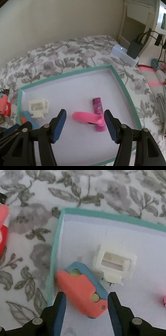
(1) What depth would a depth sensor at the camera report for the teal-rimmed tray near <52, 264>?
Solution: 5.9 in.
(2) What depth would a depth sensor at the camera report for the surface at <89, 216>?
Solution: 7.5 in.
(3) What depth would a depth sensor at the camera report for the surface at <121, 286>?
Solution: 7.2 in.
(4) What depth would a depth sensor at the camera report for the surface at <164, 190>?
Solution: 11.1 in.
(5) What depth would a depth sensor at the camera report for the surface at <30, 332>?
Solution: 2.5 in.
